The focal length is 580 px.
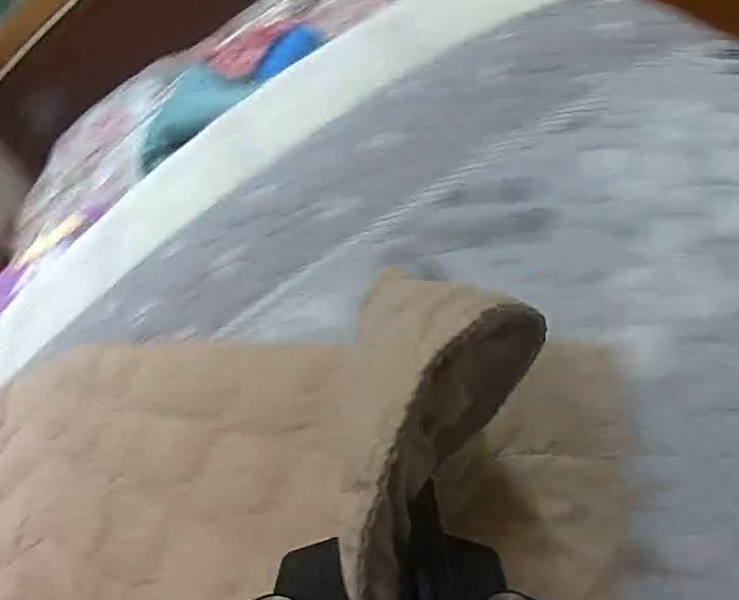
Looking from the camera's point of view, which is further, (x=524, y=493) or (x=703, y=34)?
(x=703, y=34)

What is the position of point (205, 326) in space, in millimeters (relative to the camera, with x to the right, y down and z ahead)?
(-101, 15, 347)

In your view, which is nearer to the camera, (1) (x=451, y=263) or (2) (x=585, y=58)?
(1) (x=451, y=263)

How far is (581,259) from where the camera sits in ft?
0.760

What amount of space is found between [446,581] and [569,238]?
0.632 feet

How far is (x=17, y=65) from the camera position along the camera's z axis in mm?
2087

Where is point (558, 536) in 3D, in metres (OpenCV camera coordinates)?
(0.060, 0.075, 0.166)

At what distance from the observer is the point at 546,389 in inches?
7.99

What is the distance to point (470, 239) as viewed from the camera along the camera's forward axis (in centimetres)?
27.2

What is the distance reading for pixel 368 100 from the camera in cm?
41.4

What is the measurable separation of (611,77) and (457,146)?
0.100 meters

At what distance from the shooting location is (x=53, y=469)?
13.99 inches

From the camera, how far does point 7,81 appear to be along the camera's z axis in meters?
2.111

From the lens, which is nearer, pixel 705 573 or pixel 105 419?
pixel 705 573

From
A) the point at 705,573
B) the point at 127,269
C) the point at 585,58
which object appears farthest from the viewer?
the point at 127,269

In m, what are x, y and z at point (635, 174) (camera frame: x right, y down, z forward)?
(0.122, -0.060, 0.244)

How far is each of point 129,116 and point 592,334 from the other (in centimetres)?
214.4

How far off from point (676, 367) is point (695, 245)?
57 mm

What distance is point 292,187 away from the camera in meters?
0.388

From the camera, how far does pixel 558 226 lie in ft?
0.818

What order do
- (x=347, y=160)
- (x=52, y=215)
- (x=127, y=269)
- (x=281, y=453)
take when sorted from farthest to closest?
(x=52, y=215) > (x=127, y=269) > (x=347, y=160) > (x=281, y=453)

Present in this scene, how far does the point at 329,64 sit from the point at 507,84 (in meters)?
0.226

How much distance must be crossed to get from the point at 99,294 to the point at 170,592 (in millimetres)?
319
